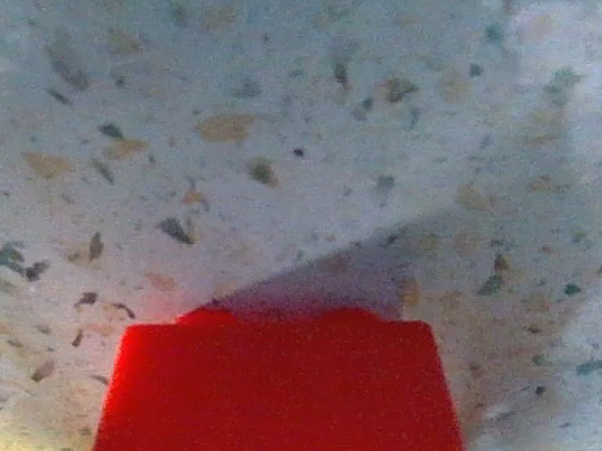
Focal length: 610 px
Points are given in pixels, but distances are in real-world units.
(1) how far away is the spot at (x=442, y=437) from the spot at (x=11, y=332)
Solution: 49 mm
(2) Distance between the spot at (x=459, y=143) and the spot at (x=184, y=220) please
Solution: 27 mm
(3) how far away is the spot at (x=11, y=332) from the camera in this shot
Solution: 68 mm
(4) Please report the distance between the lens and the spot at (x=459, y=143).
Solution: 57 mm
